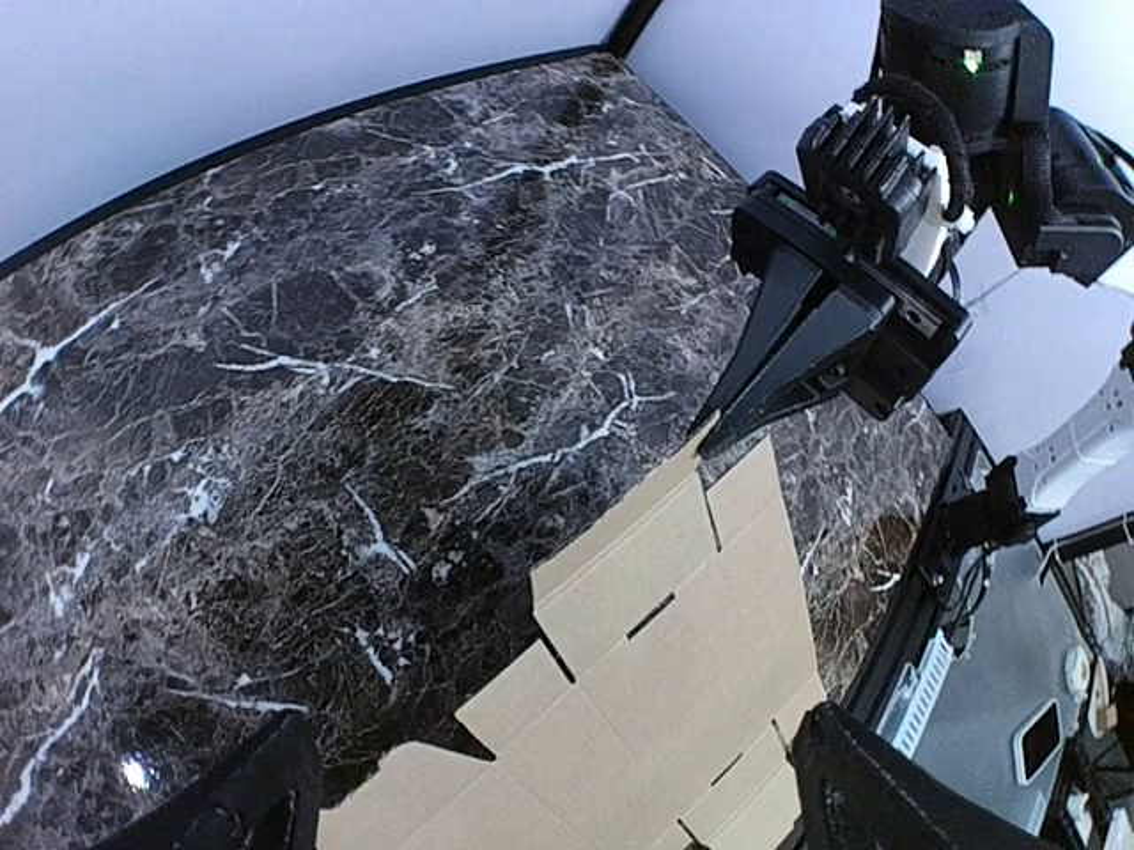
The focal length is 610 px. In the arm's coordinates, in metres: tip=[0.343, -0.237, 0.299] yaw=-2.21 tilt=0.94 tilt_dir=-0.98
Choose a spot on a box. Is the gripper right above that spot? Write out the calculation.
Box: at (628, 730)
Where the gripper would land: (370, 709)
Gap right in the picture ~ 0.112 m
Gap up in the picture ~ -0.008 m
Picture right, in the arm's axes = (cos(yaw), sin(yaw)) = (cos(-2.21), sin(-2.21)) = (-0.597, -0.803)
Picture up, in the arm's axes = (-sin(yaw), cos(yaw)) = (0.803, -0.597)
Move = gap right * picture right + gap up * picture up = 0.112 * (-0.597, -0.803) + (-0.008) * (0.803, -0.597) = (-0.073, -0.085) m
Goal = tip + move = (0.343, -0.237) + (-0.073, -0.085) = (0.270, -0.322) m
Length of the move = sqrt((-0.073)**2 + (-0.085)**2) = 0.112 m
Lined up (within 0.02 m)? 0.112 >= 0.02, so no
